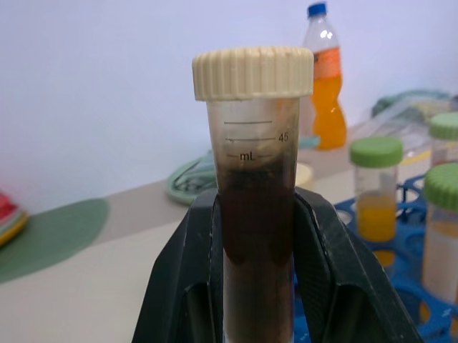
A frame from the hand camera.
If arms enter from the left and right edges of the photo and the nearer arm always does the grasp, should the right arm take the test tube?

yes

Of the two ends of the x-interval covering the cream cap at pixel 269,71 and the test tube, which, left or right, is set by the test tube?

right

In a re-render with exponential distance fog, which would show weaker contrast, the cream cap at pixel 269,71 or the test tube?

the test tube

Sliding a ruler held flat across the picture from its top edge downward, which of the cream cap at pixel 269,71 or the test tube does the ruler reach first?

the cream cap

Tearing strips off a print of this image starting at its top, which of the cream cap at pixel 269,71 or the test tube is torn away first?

the cream cap

